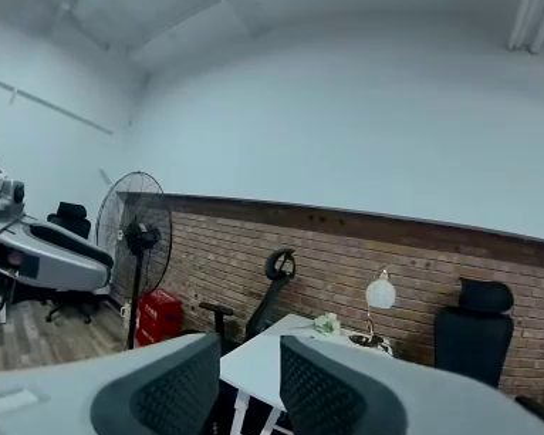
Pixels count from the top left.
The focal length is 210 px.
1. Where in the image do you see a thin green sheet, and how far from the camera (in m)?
I can't see the thin green sheet here.
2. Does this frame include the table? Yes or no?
Yes
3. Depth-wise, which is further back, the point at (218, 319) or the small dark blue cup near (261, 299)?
I can't tell, because I don't see any small dark blue cup.
